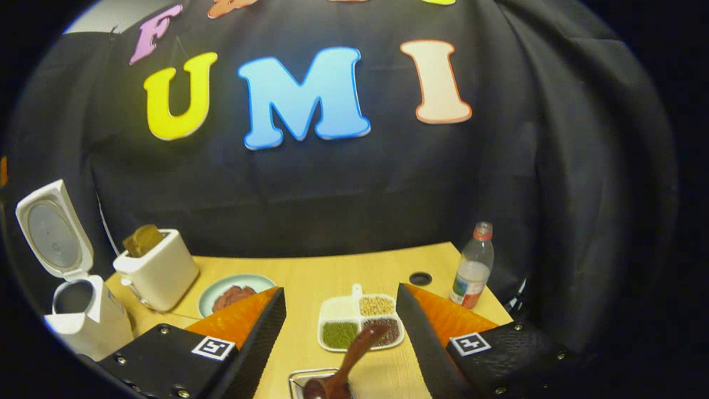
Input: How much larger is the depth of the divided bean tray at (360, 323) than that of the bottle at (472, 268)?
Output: 52 millimeters
